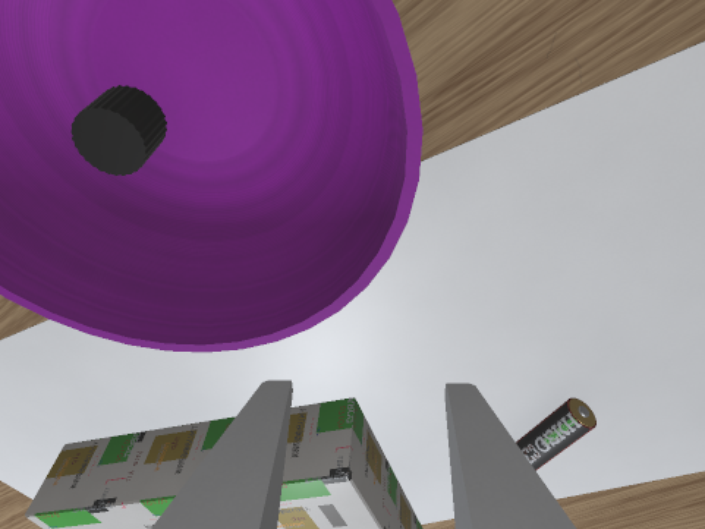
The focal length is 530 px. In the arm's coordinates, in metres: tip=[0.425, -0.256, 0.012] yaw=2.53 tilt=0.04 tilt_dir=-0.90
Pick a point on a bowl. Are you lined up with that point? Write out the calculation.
Bowl: pixel (230, 172)
Spot straight below the gripper: (378, 248)
Offset right in the image ≈ -0.043 m
Offset up in the image ≈ 0.028 m
Image right, in the arm's axes = (cos(yaw), sin(yaw)) = (cos(2.53), sin(2.53)) = (-0.819, 0.574)
Image up, in the arm's axes = (-sin(yaw), cos(yaw)) = (-0.574, -0.819)
Move = offset right × image right + offset up × image up = -0.043 × (-0.819, 0.574) + 0.028 × (-0.574, -0.819) = (0.019, -0.048) m
Goal = tip + move = (0.425, -0.256) + (0.019, -0.048) = (0.444, -0.304) m
Distance to move = √(0.019² + (-0.048)²) = 0.052 m
Lined up (within 0.02 m)? 0.052 ≥ 0.02, so no
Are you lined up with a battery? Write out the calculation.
Battery: pixel (557, 433)
Spot straight below the gripper: (378, 248)
Offset right in the image ≈ 0.076 m
Offset up in the image ≈ -0.080 m
Image right, in the arm's axes = (cos(yaw), sin(yaw)) = (cos(2.53), sin(2.53)) = (-0.819, 0.574)
Image up, in the arm's axes = (-sin(yaw), cos(yaw)) = (-0.574, -0.819)
Move = offset right × image right + offset up × image up = 0.076 × (-0.819, 0.574) + (-0.080) × (-0.574, -0.819) = (-0.016, 0.109) m
Goal = tip + move = (0.425, -0.256) + (-0.016, 0.109) = (0.409, -0.147) m
Distance to move = √((-0.016)² + 0.109²) = 0.110 m
Lined up (within 0.02 m)? 0.110 ≥ 0.02, so no
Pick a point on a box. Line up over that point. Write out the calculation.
Box: pixel (318, 500)
Spot straight below the gripper: (378, 248)
Offset right in the image ≈ -0.019 m
Offset up in the image ≈ -0.098 m
Image right, in the arm's axes = (cos(yaw), sin(yaw)) = (cos(2.53), sin(2.53)) = (-0.819, 0.574)
Image up, in the arm's axes = (-sin(yaw), cos(yaw)) = (-0.574, -0.819)
Move = offset right × image right + offset up × image up = -0.019 × (-0.819, 0.574) + (-0.098) × (-0.574, -0.819) = (0.072, 0.069) m
Goal = tip + move = (0.425, -0.256) + (0.072, 0.069) = (0.497, -0.187) m
Distance to move = √(0.072² + 0.069²) = 0.100 m
Lined up before the move (within 0.02 m)? 0.100 ≥ 0.02, so no
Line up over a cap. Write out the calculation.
Cap: pixel (119, 131)
Spot straight below the gripper: (378, 248)
Offset right in the image ≈ -0.064 m
Offset up in the image ≈ 0.046 m
Image right, in the arm's axes = (cos(yaw), sin(yaw)) = (cos(2.53), sin(2.53)) = (-0.819, 0.574)
Image up, in the arm's axes = (-sin(yaw), cos(yaw)) = (-0.574, -0.819)
Move = offset right × image right + offset up × image up = -0.064 × (-0.819, 0.574) + 0.046 × (-0.574, -0.819) = (0.026, -0.074) m
Goal = tip + move = (0.425, -0.256) + (0.026, -0.074) = (0.451, -0.330) m
Distance to move = √(0.026² + (-0.074)²) = 0.078 m
Lined up before the move (within 0.02 m)? 0.078 ≥ 0.02, so no
